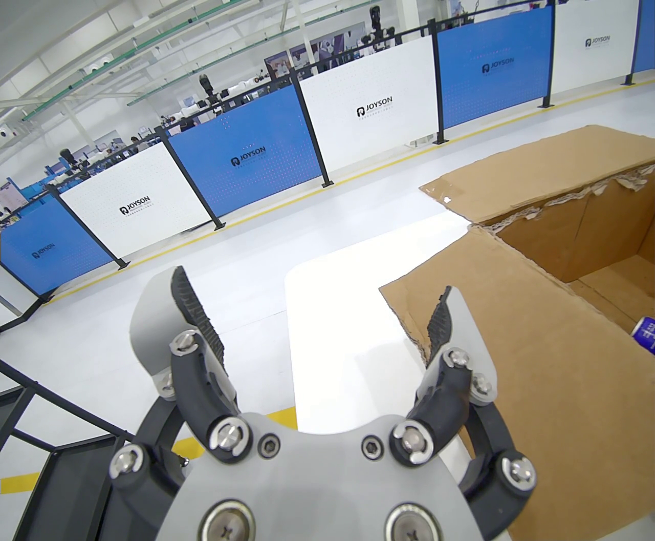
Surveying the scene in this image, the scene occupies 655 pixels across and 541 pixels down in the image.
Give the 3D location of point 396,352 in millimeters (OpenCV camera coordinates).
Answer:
(112, 108, 348)

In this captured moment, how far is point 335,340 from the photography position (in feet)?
1.298

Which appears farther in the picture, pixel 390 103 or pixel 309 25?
pixel 309 25

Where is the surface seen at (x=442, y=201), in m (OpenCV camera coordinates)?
(0.150, -0.091, 0.291)

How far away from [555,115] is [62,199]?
562.0 cm

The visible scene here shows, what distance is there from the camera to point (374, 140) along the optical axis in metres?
2.740

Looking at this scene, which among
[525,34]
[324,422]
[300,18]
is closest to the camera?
[324,422]

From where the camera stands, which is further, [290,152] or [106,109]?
[106,109]

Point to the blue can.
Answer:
[646, 333]

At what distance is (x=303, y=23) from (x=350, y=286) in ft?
23.279

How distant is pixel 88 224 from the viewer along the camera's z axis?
2678 mm

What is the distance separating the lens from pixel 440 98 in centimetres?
259.4

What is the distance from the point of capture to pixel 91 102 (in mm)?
5056

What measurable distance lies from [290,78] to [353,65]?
0.622m

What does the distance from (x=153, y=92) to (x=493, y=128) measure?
261.65 inches

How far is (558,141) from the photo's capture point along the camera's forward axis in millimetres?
304

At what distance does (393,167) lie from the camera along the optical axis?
275.7cm

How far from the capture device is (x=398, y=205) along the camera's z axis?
2090 millimetres
